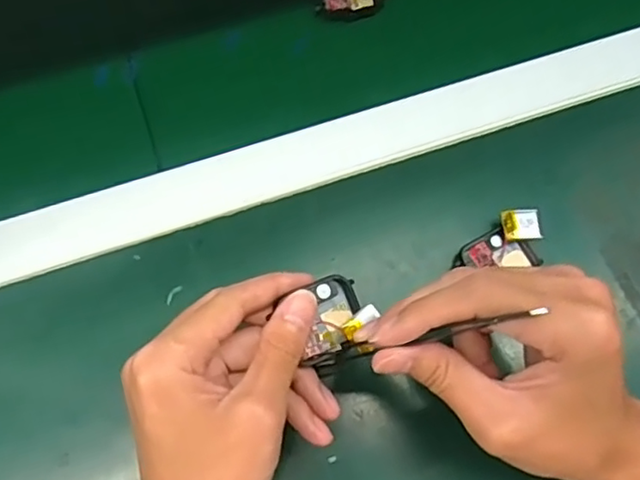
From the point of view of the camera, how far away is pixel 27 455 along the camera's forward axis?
344 millimetres

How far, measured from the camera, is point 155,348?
0.27m

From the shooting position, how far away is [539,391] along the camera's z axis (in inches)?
10.50

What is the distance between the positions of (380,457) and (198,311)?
142 mm

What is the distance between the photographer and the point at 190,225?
0.38 meters

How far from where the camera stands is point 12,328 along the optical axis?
0.36 m

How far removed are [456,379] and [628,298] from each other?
0.558 ft

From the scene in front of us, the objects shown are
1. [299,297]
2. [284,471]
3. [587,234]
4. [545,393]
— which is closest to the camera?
[545,393]

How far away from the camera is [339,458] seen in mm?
352

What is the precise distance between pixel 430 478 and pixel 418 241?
138 mm

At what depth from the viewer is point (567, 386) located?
26.2 cm

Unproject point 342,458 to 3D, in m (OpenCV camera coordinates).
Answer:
(0.012, 0.122, 0.352)

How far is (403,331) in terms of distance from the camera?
0.27m

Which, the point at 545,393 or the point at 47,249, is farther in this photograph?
the point at 47,249

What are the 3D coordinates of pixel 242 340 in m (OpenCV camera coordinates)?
(-0.039, 0.050, 0.315)

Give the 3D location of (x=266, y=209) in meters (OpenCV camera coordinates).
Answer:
(-0.034, -0.019, 0.392)

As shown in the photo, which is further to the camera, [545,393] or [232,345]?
[232,345]

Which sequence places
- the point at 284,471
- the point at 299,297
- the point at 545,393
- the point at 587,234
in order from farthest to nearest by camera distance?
the point at 587,234 > the point at 284,471 > the point at 299,297 > the point at 545,393

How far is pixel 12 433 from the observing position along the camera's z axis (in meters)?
0.35

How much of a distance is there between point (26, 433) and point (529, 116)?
36.4 cm

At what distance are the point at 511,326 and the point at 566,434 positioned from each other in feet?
0.17

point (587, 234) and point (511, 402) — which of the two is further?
point (587, 234)

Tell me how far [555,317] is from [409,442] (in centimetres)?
13.8
